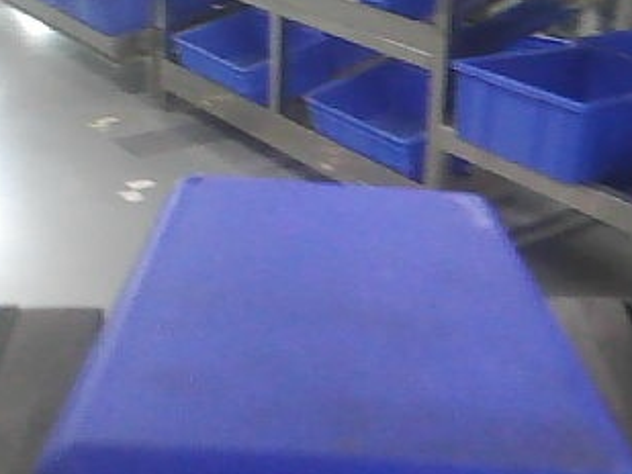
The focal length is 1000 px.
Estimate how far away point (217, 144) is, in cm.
312.6
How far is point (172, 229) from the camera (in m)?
0.10
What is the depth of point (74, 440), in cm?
7.2
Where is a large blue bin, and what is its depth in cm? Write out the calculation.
Position in the image: (336, 413)
Endpoints: (68, 398), (602, 398)
Size in pixels = 602 - 68 = 534 px
Actual size ~ 4.2 cm
Depth = focal length * actual size / size in pixels = 1000 * 4.2 / 534 = 7.9 cm
